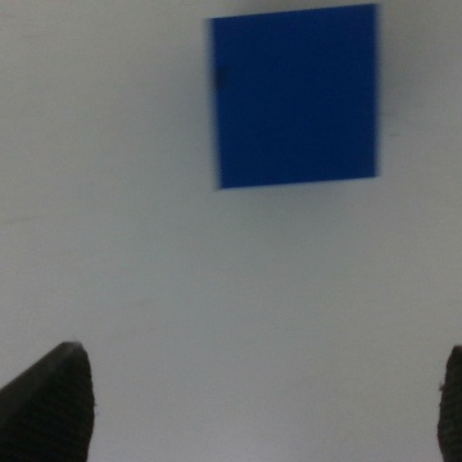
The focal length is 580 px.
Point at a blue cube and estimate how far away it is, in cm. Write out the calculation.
Location: (293, 57)
Endpoints: (214, 101), (376, 92)
Apparent size = sqrt((376 - 214)**2 + (101 - 92)**2) = 162 px
Real size ~ 4.6 cm
Distance from the camera = focal length * real size / apparent size = 580 * 4.6 / 162 = 16.5 cm
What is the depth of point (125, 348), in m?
0.242
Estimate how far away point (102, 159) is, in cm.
22.8
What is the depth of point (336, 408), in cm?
24.2
